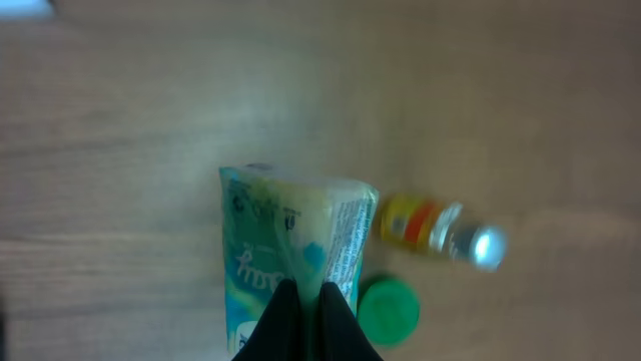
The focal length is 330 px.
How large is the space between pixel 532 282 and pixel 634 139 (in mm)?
273

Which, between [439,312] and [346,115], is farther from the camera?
[439,312]

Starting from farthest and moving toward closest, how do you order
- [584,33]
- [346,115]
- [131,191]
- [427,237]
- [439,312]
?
[584,33] → [439,312] → [346,115] → [131,191] → [427,237]

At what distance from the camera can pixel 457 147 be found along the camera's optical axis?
41.5cm

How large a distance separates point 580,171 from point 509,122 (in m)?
0.142

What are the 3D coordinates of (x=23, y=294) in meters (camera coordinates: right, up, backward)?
(-0.283, -0.111, -0.310)

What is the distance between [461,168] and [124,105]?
39.5cm

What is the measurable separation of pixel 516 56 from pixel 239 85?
36.6 cm

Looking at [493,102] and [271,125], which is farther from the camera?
[493,102]

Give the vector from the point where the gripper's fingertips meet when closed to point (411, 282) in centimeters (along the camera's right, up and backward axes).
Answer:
(11.7, -9.5, -31.1)

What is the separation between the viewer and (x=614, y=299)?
0.488 meters

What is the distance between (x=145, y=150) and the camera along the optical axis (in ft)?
1.086

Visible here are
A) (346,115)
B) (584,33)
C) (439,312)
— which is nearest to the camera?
(346,115)

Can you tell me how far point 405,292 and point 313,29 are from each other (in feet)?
0.975

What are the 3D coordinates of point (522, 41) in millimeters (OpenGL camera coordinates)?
(276, 185, -434)

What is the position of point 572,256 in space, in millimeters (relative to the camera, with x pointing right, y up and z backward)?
(370, -112, -466)

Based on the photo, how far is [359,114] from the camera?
383 millimetres

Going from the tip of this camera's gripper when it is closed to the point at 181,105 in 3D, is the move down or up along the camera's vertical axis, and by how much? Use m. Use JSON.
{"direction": "up", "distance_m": 0.111}

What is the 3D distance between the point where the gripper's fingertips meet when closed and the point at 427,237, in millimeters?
227

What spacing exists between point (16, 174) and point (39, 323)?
0.146 metres

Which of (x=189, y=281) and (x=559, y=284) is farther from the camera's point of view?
(x=559, y=284)

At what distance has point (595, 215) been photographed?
1.555 feet

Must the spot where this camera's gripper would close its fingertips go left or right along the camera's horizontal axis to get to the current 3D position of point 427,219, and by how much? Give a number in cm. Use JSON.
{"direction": "right", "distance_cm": 10.2}

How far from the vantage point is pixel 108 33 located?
1.047ft

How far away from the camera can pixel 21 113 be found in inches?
11.98

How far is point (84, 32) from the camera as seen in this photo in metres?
0.314

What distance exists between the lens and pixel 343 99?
1.238ft
